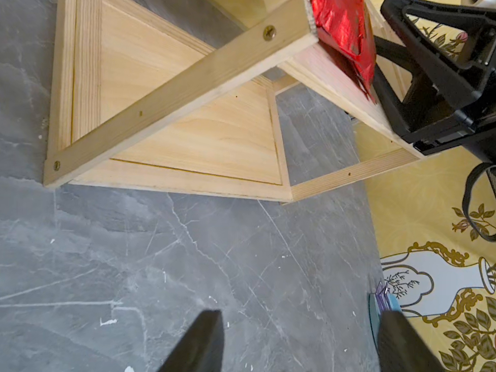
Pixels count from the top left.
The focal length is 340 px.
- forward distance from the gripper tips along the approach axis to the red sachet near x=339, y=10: 12.1 cm
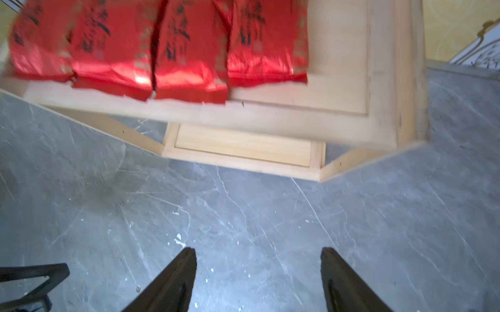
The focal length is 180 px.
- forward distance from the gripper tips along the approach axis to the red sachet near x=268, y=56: 7.2 cm
